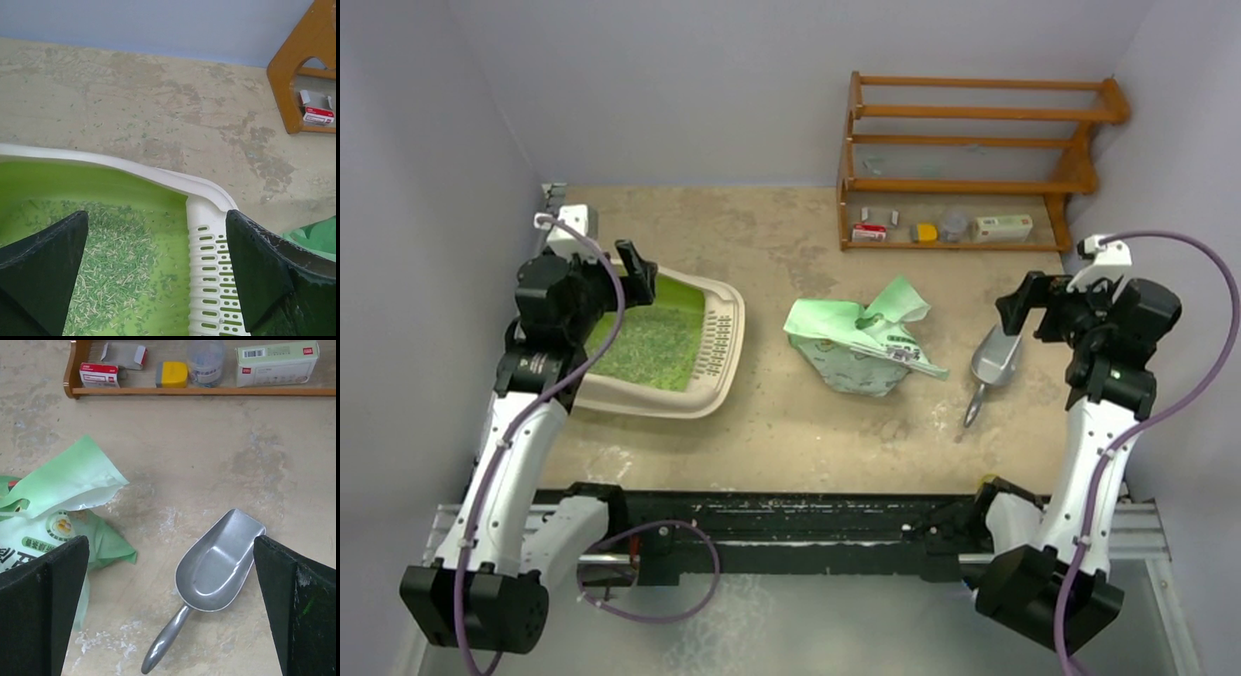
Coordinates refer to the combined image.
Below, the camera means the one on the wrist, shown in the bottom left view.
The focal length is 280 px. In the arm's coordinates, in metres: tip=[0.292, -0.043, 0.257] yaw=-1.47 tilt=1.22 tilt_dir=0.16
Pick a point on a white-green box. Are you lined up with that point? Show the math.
White-green box: at (276, 361)
Spot straight below the gripper: (200, 578)
Error right in the image: about 0.125 m
Error up in the image: about 0.302 m
Image right, in the arm's axes = (cos(yaw), sin(yaw)) = (cos(-1.47), sin(-1.47)) = (0.101, -0.995)
Image up, in the arm's axes = (-sin(yaw), cos(yaw)) = (0.995, 0.101)
Move = error right * image right + error up * image up = 0.125 * (0.101, -0.995) + 0.302 * (0.995, 0.101) = (0.313, -0.094) m
New position = tip + move = (0.292, -0.043) + (0.313, -0.094) = (0.605, -0.137) m
Distance to move = sqrt(0.313^2 + (-0.094)^2) = 0.327 m
Lined up (within 0.02 m)? 0.327 >= 0.02, so no
